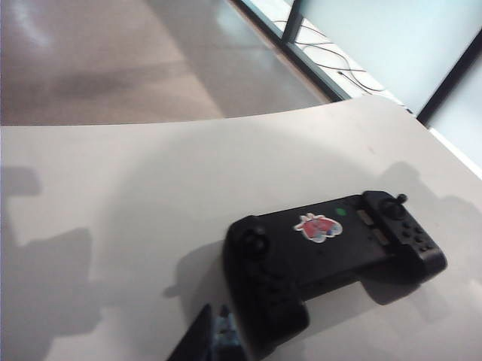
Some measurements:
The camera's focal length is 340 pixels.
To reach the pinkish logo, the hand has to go right.
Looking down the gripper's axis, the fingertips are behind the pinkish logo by 0.212m.
